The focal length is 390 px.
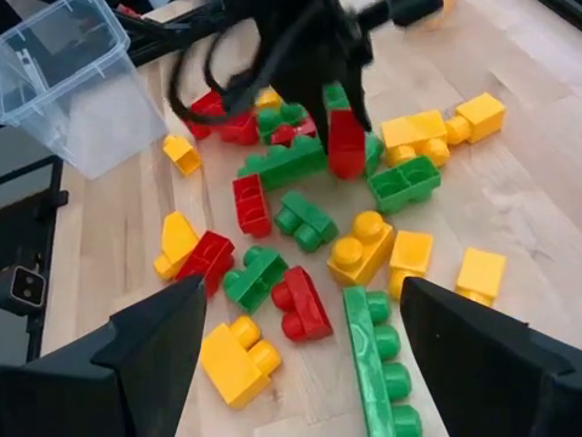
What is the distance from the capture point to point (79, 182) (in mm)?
575

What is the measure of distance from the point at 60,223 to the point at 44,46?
0.978ft

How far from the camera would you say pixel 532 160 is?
40.7 cm

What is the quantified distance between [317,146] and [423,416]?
0.274 metres

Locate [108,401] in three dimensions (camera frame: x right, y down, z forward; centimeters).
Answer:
(-2.5, 2.5, 5.2)

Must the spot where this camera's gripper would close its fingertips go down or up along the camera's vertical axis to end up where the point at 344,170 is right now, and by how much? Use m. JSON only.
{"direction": "up", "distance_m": 0.068}

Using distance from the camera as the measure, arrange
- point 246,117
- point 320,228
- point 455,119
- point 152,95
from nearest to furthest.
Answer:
point 320,228, point 455,119, point 246,117, point 152,95

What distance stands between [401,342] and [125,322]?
31.3cm

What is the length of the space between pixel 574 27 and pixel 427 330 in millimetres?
564

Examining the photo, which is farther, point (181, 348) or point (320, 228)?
point (320, 228)

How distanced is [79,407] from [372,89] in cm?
52.9

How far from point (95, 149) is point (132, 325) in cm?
53.5

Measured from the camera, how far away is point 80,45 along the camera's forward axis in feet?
2.058

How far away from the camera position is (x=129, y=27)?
66.1 cm

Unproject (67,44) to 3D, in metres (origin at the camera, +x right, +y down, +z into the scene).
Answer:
(-0.366, -0.285, 0.617)

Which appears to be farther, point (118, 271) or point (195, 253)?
point (118, 271)

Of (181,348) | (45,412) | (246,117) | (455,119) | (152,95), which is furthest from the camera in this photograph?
(152,95)

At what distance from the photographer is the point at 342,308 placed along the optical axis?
372 mm

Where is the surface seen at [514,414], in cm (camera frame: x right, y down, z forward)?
(3.7, 3.3, 6.6)

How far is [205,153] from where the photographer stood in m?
0.536

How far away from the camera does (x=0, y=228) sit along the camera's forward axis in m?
1.931

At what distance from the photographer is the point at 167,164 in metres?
0.544

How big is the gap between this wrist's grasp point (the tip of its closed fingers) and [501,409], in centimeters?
5.3

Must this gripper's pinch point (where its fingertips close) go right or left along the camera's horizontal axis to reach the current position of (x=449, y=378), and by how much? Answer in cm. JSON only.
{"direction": "right", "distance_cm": 2.9}

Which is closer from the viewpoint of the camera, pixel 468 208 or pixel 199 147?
pixel 468 208

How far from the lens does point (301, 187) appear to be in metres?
0.462

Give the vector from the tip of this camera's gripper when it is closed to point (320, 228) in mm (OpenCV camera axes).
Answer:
(24, -9, 281)
